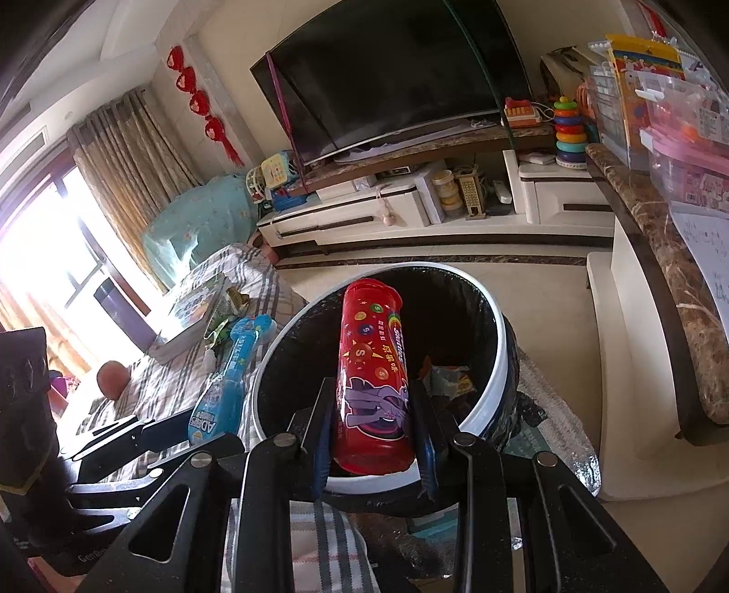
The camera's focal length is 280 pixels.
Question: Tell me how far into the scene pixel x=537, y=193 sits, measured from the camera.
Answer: About 76.4 cm

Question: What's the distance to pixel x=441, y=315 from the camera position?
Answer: About 25.4 cm

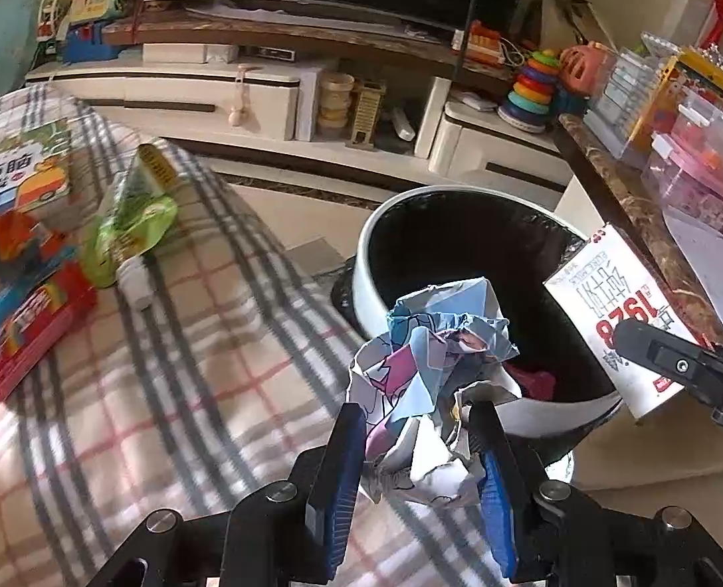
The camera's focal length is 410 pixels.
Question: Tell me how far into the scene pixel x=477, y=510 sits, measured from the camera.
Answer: About 15.7 cm

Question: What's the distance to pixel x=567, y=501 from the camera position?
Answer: About 6.6 cm

